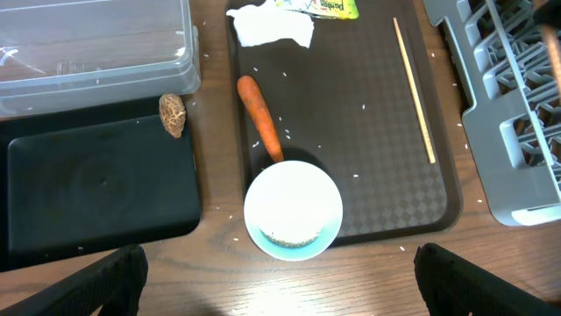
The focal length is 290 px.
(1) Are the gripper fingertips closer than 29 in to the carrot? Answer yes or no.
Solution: Yes
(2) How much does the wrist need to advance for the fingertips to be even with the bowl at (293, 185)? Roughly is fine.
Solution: 10 in
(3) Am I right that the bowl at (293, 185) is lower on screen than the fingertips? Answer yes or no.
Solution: No
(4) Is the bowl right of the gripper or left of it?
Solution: Right
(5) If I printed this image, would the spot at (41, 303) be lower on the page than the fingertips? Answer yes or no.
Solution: Yes
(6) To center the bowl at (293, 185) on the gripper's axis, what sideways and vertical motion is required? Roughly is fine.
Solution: 1 in right; 5 in down
